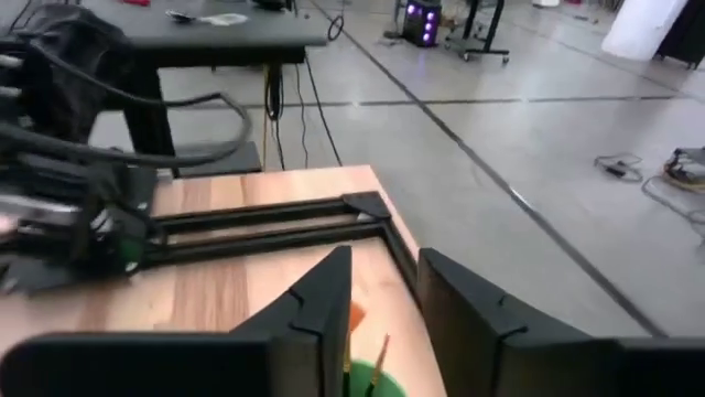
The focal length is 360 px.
Before grasping the green cup, what lateral and vertical alignment move is needed? Answer in millimetres.
Left by 8 millimetres; down by 127 millimetres.
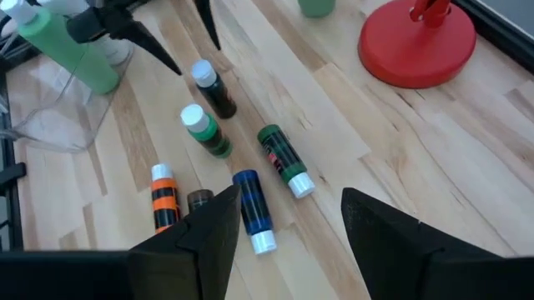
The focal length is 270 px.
Before grasping the small blue paint bottle located at x=254, y=213, what lateral and vertical alignment move is needed? Answer in millimetres.
Left by 27 millimetres; down by 123 millimetres.
